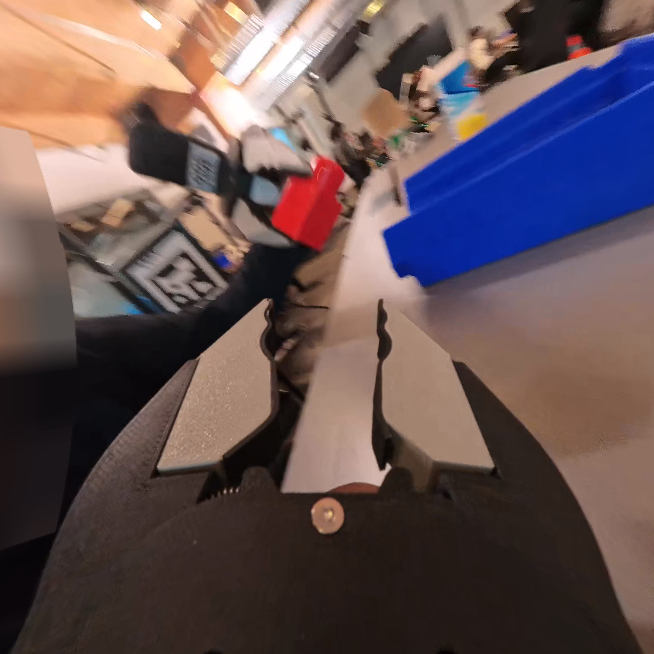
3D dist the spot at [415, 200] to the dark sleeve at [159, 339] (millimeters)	490
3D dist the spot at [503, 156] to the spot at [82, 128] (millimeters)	5300
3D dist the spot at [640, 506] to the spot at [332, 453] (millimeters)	197
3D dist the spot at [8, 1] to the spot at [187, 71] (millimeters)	2109
